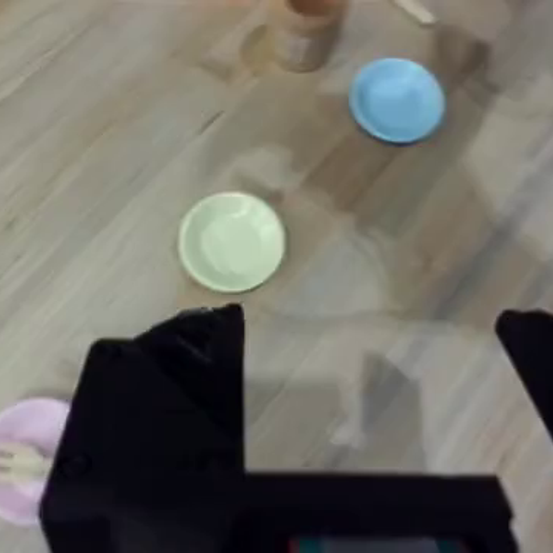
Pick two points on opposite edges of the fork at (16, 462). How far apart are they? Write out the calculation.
Physical size ≈ 2.6 cm
Endpoints: (13, 484), (19, 443)
Size in the image = sqrt((19 - 13)^2 + (484 - 443)^2) = 41 px
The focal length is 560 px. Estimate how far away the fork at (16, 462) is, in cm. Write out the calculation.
Depth = focal length * physical size / size in the image = 560 * 2.6 / 41 = 35.5 cm
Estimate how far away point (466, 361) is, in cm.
42.2
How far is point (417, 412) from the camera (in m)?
0.41
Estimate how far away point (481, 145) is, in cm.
47.3
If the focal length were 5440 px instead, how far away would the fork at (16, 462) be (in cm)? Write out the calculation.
Depth = focal length * physical size / size in the image = 5440 * 2.6 / 41 = 345.0 cm
